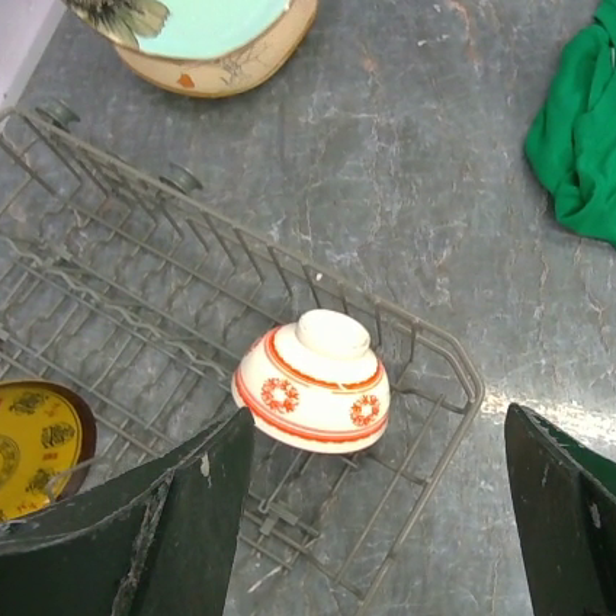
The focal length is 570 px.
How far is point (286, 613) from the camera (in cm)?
41.1
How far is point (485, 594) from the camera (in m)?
0.409
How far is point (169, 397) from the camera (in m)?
0.459
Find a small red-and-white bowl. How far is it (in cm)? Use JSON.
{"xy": [311, 382], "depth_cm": 35.7}
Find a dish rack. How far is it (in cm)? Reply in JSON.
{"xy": [84, 254], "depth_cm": 50.6}
